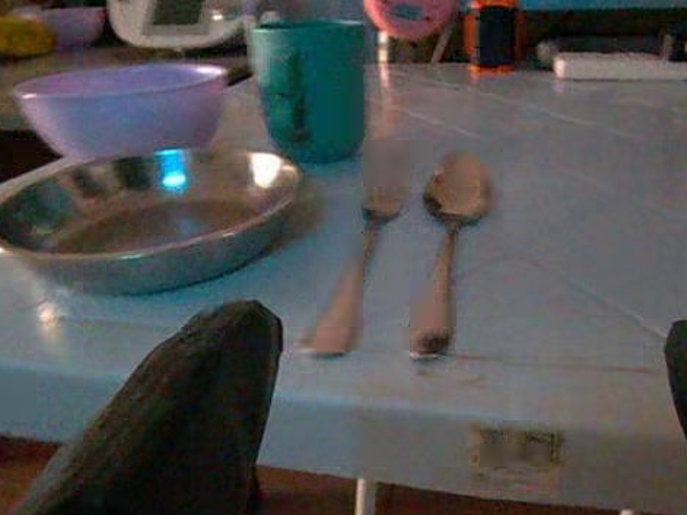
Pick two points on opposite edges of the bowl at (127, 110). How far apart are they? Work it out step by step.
Actual size ≈ 12.8 cm
Opposite edges: (29, 122), (223, 99)
Size in pixels = √((223 − 29)² + (122 − 99)²) = 195 px
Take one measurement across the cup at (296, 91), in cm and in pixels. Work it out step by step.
Actual size ≈ 7.0 cm
Opposite edges: (260, 91), (363, 91)
Size in pixels = 363 − 260 = 103 px
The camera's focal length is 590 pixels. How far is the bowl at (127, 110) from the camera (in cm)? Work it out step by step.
Distance = focal length × actual size / size in pixels = 590 × 12.8 / 195 = 38.7 cm
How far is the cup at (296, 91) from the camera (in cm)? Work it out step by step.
Distance = focal length × actual size / size in pixels = 590 × 7.0 / 103 = 40.1 cm
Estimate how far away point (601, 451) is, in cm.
19.7
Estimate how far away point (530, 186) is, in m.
0.38
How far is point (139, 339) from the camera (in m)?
0.24
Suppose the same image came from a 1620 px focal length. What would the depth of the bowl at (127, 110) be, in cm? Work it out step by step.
Distance = focal length × actual size / size in pixels = 1620 × 12.8 / 195 = 106.3 cm
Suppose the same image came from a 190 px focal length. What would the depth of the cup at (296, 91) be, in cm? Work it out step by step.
Distance = focal length × actual size / size in pixels = 190 × 7.0 / 103 = 12.9 cm
